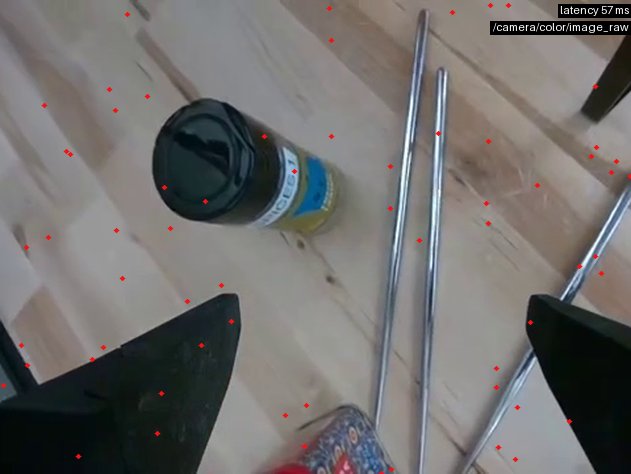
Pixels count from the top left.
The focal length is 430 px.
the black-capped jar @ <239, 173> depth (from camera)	15.2 centimeters
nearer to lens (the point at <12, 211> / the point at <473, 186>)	the point at <473, 186>
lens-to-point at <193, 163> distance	15.6 centimeters
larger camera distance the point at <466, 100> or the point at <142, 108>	the point at <142, 108>
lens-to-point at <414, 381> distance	22.7 centimeters
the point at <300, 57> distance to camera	26.1 centimeters
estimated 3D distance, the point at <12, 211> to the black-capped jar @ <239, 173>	29.1 centimeters
